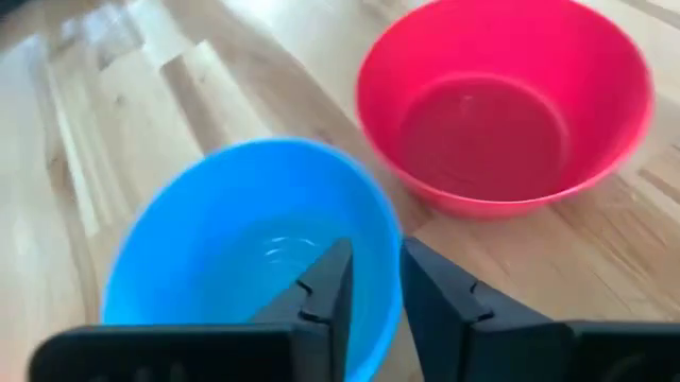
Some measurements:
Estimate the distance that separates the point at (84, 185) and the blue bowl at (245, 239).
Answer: 14.2 cm
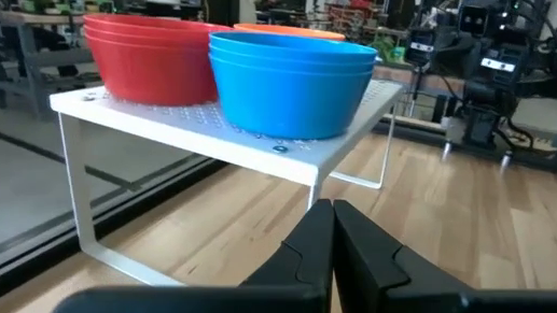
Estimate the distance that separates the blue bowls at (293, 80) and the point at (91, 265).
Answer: 28.6 cm
